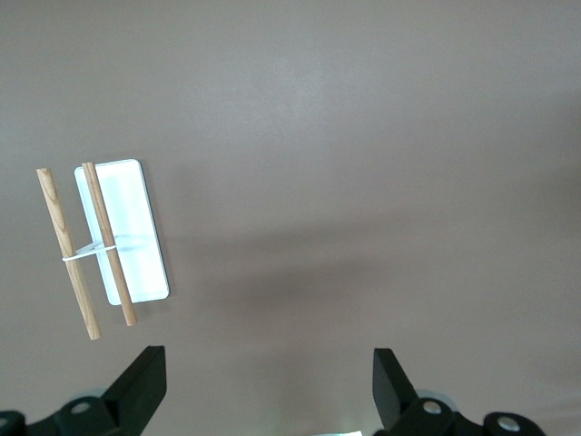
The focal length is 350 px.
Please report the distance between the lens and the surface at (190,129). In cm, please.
54.9 cm
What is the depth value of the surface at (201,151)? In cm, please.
55.6 cm
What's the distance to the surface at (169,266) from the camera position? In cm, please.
59.5 cm
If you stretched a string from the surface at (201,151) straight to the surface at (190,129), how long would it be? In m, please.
0.038 m
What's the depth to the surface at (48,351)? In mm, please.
626 mm
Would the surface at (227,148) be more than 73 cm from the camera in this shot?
no
